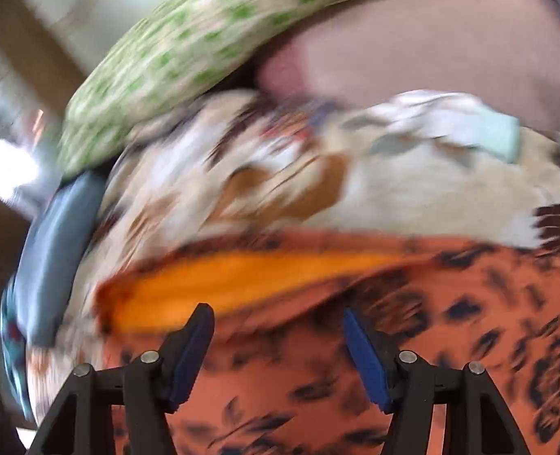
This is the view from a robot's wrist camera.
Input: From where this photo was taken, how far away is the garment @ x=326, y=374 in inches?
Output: 5.2
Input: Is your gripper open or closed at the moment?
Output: It's open.
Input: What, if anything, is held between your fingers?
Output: Nothing is being held between the fingers.
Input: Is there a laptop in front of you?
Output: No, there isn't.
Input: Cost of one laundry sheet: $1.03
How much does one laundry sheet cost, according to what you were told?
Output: $1.03
